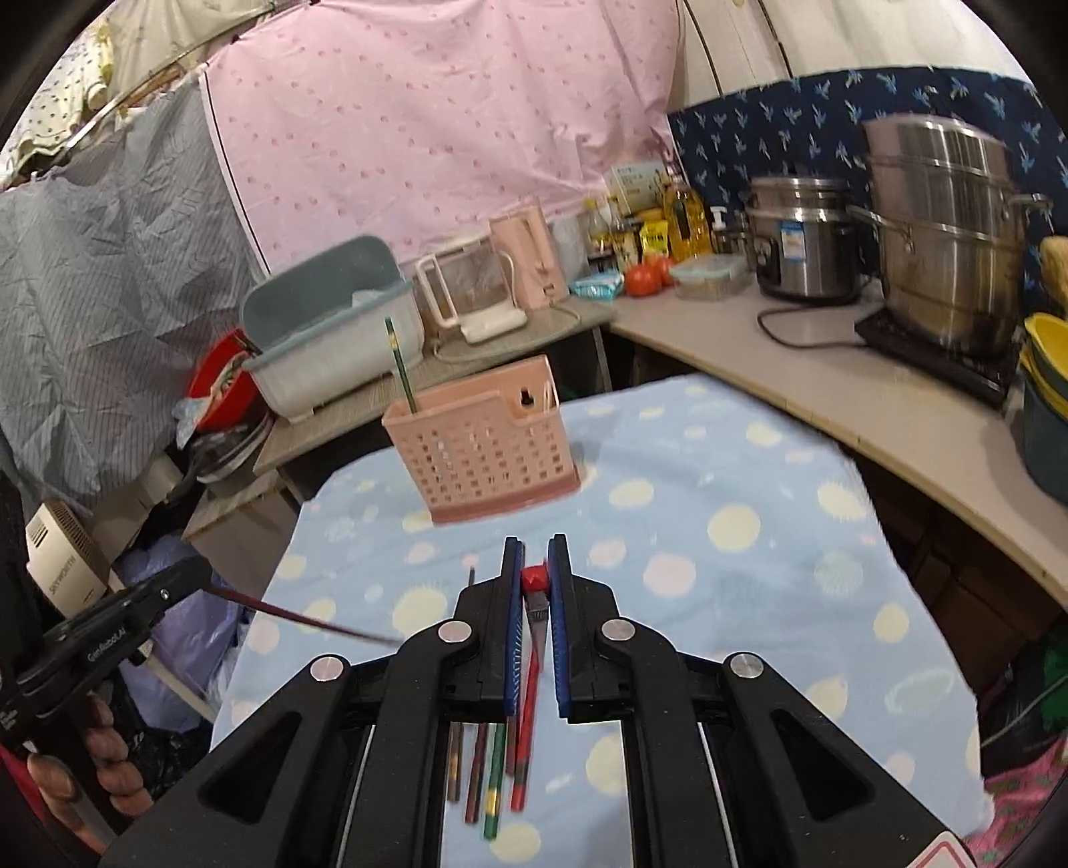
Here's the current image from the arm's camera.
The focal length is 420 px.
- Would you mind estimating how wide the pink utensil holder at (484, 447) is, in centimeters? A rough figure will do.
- Approximately 18 cm.
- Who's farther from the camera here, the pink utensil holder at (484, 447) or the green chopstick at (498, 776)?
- It's the pink utensil holder.
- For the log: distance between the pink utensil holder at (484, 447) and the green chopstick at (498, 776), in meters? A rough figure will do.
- About 0.31 m.
